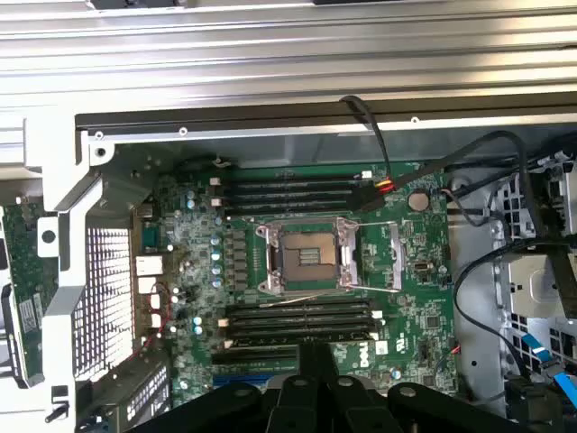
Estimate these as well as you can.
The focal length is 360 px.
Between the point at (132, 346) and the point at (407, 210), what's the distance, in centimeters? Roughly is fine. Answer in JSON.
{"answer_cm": 29}
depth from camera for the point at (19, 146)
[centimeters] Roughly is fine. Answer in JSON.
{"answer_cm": 38}
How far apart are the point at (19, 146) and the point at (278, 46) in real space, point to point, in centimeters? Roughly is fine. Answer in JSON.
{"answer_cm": 30}
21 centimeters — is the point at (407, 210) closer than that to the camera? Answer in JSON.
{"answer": false}
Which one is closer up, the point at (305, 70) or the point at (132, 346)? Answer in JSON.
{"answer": "point at (132, 346)"}
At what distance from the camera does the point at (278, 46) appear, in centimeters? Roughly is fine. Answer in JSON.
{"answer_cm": 39}
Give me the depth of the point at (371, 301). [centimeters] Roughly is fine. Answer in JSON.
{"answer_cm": 35}
